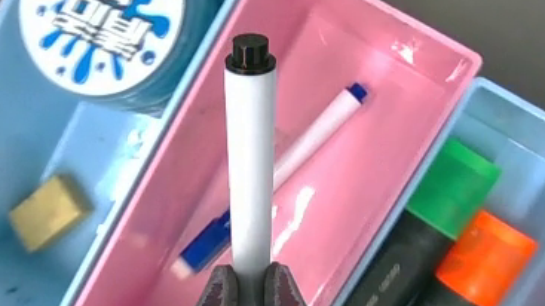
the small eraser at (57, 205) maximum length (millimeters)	35
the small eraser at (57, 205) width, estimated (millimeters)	23
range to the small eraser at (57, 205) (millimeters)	261
